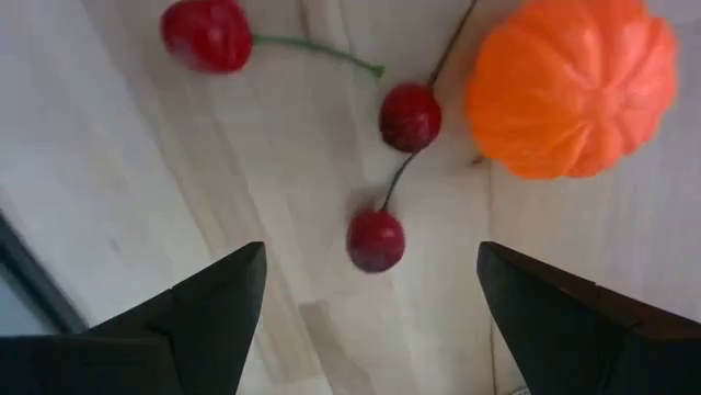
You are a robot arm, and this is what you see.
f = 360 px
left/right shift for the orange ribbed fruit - Right 4.2 cm
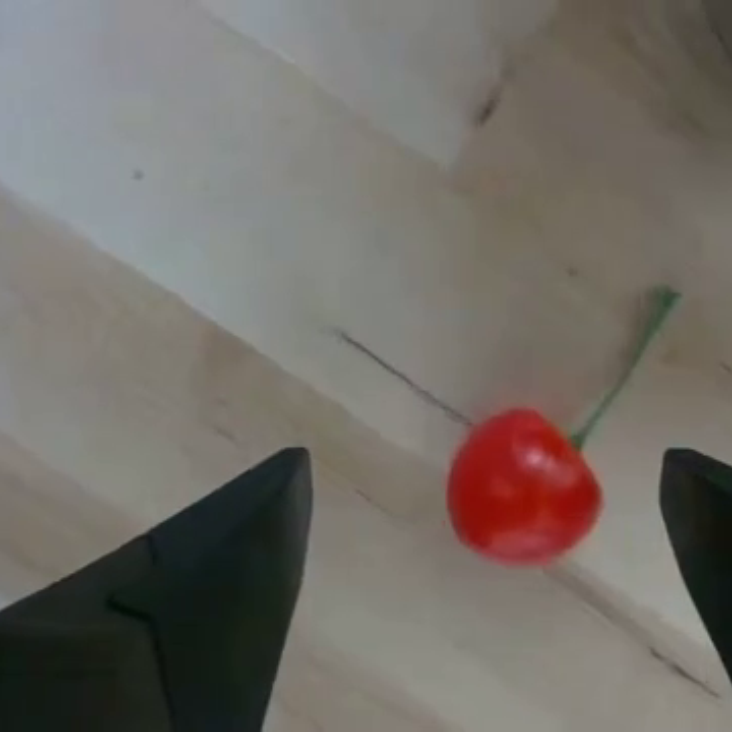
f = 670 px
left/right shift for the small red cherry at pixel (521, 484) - Right 0.2 cm
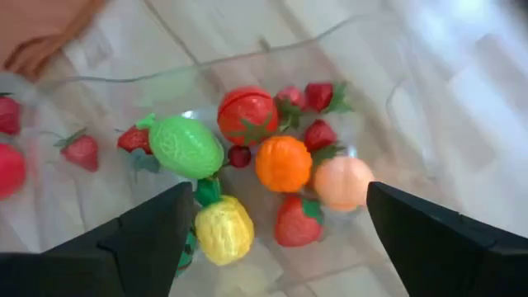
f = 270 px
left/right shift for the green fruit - Left 7.8 cm
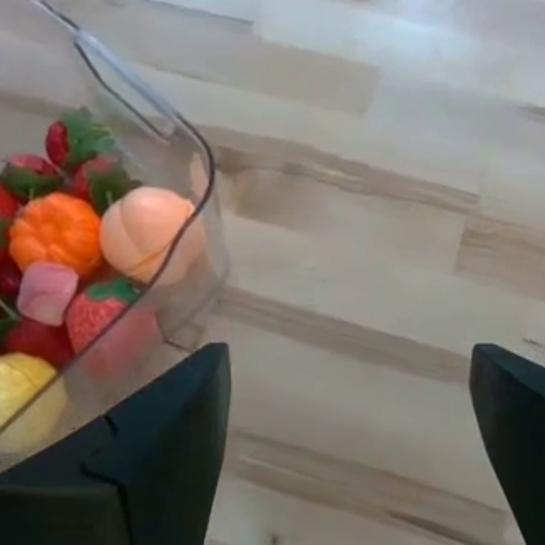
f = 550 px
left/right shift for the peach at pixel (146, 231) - Left 9.9 cm
